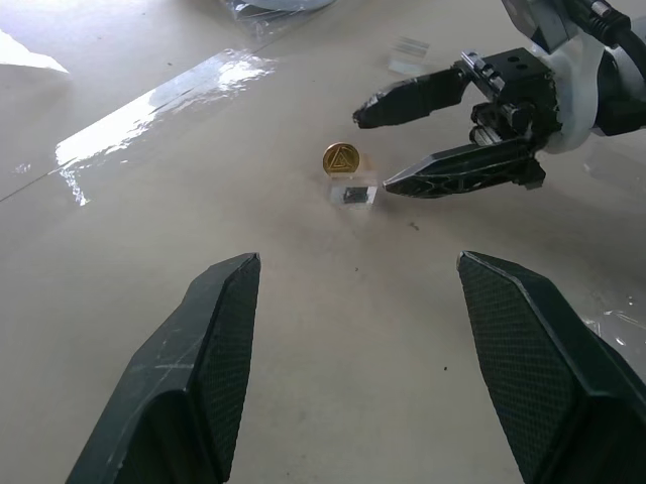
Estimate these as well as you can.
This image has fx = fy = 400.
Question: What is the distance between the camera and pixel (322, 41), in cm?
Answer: 37.0 centimeters

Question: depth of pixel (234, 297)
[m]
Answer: 0.078 meters

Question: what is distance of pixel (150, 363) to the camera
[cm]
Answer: 6.2 centimeters

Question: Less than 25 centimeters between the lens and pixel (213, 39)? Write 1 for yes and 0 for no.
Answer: 0

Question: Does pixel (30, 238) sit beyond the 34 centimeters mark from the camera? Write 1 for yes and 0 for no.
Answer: 0

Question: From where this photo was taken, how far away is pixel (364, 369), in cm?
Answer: 18.6 centimeters

